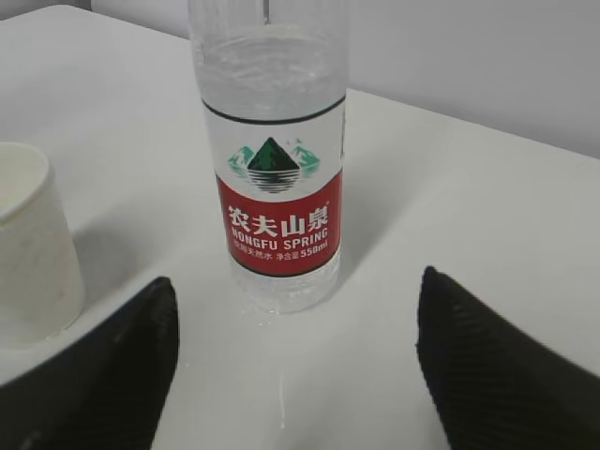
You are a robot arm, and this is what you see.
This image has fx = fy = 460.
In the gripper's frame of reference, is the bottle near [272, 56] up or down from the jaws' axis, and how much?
up 0.054 metres
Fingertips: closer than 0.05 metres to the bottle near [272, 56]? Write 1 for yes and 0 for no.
0
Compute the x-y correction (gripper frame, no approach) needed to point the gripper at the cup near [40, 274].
left 0.124 metres, then down 0.050 metres
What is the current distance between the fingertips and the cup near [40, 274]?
~0.165 metres
